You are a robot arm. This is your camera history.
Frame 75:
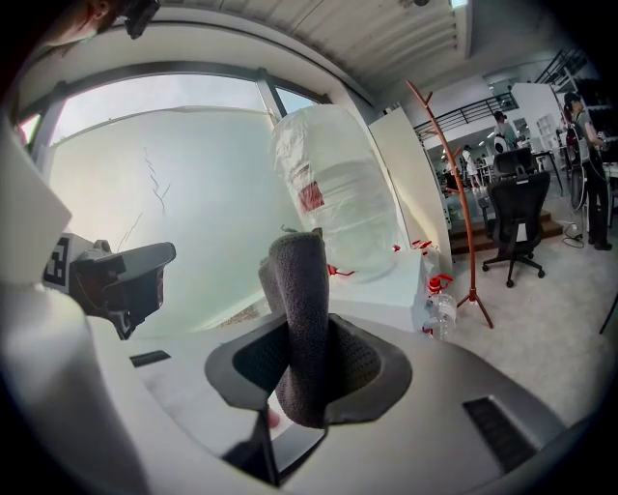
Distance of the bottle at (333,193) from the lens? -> around 0.30 meters
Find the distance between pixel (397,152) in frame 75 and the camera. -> around 1.20 meters
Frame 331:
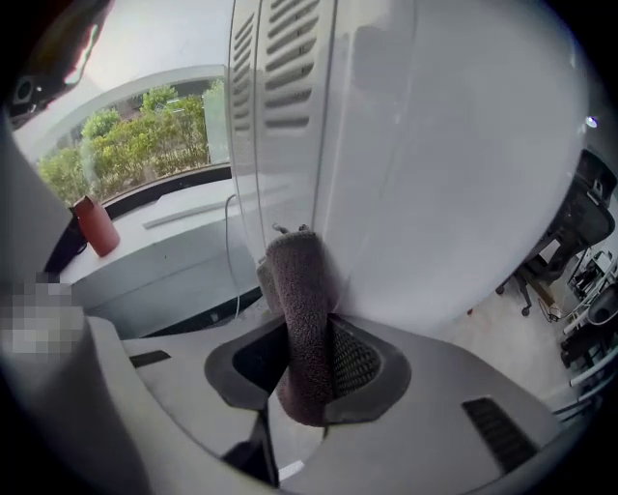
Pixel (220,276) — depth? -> around 0.35 meters
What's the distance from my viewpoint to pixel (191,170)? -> around 0.43 meters
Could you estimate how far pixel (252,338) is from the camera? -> around 0.07 meters
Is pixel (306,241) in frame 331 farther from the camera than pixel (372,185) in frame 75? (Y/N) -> N
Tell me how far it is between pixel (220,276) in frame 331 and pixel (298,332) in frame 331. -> around 0.36 meters
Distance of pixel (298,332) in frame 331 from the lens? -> around 0.09 meters
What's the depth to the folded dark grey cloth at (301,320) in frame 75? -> around 0.09 meters
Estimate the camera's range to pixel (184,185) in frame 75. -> around 0.57 meters
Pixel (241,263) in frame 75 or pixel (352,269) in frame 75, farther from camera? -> pixel (241,263) in frame 75
